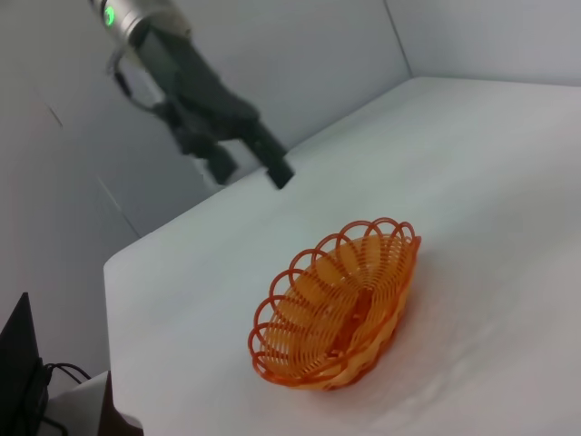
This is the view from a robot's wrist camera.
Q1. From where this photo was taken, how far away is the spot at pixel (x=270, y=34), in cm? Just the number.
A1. 86.4

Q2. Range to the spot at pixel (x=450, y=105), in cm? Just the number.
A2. 75.6

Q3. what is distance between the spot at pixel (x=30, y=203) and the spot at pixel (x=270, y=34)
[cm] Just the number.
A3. 75.2

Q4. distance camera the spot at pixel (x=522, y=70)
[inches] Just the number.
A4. 27.5

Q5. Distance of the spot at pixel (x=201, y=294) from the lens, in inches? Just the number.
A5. 25.0

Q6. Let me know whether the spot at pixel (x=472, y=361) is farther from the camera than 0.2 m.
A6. yep

